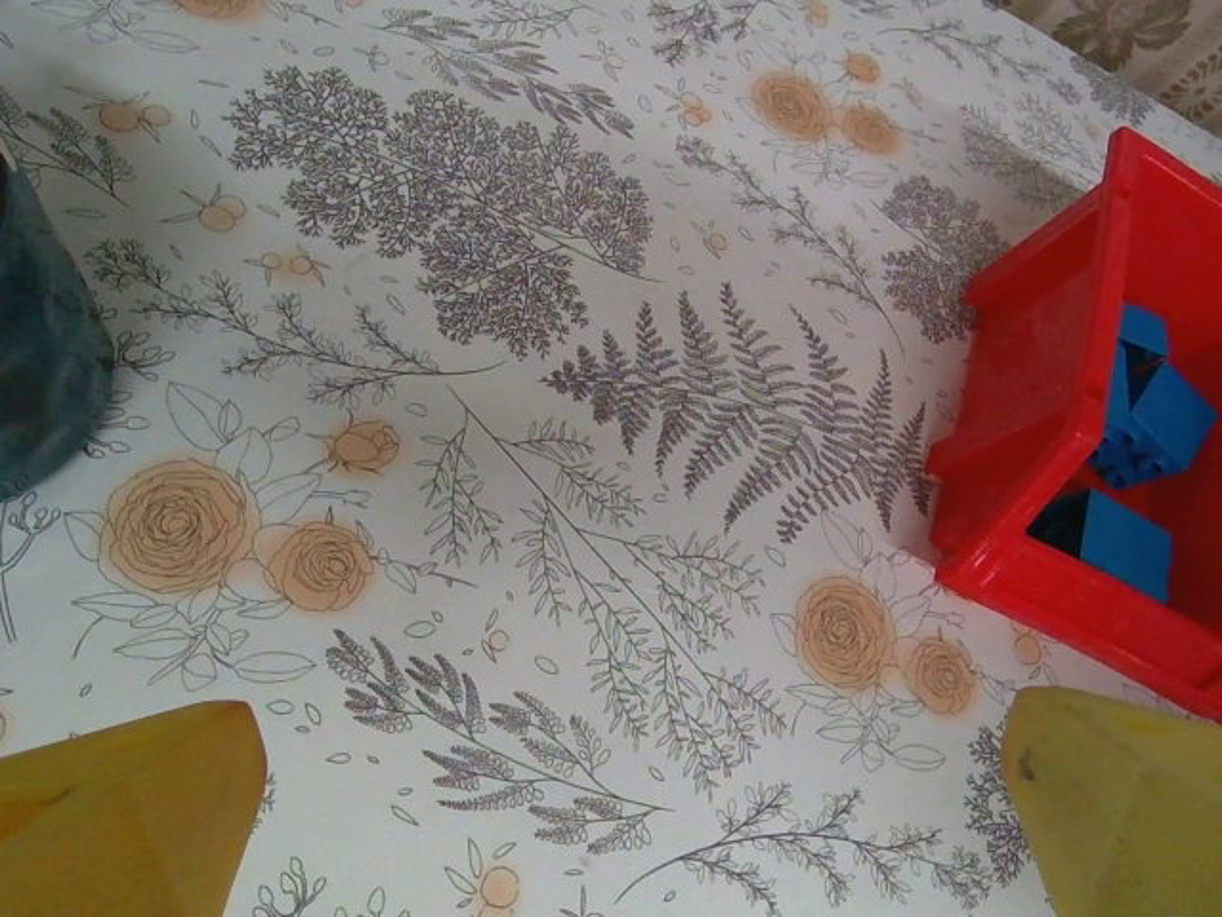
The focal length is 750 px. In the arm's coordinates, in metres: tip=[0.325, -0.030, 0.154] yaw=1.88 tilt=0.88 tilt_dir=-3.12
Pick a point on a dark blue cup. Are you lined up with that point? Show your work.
Dark blue cup: pixel (58, 352)
Spot straight below the gripper: (479, 748)
Gap right in the picture ≈ -0.112 m
Gap up in the picture ≈ 0.088 m
Picture right, in the arm's axes = (cos(yaw), sin(yaw)) = (cos(1.88), sin(1.88)) = (-0.304, 0.953)
Picture up, in the arm's axes = (-sin(yaw), cos(yaw)) = (-0.953, -0.304)
Move = gap right × picture right + gap up × picture up = -0.112 × (-0.304, 0.953) + 0.088 × (-0.953, -0.304) = (-0.050, -0.133) m
Target = tip + move = (0.325, -0.030) + (-0.050, -0.133) = (0.275, -0.163) m
Length of the move = √((-0.050)² + (-0.133)²) = 0.142 m
Lined up (within 0.02 m)? 0.142 ≥ 0.02, so no
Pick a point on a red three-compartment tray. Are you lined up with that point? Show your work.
Red three-compartment tray: pixel (1121, 228)
Spot straight below the gripper: (479, 748)
Gap right in the picture ≈ 0.199 m
Gap up in the picture ≈ 0.164 m
Picture right, in the arm's axes = (cos(yaw), sin(yaw)) = (cos(1.88), sin(1.88)) = (-0.304, 0.953)
Picture up, in the arm's axes = (-sin(yaw), cos(yaw)) = (-0.953, -0.304)
Move = gap right × picture right + gap up × picture up = 0.199 × (-0.304, 0.953) + 0.164 × (-0.953, -0.304) = (-0.217, 0.140) m
Target = tip + move = (0.325, -0.030) + (-0.217, 0.140) = (0.108, 0.110) m
Length of the move = √((-0.217)² + 0.140²) = 0.258 m
Lined up (within 0.02 m)? 0.258 ≥ 0.02, so no
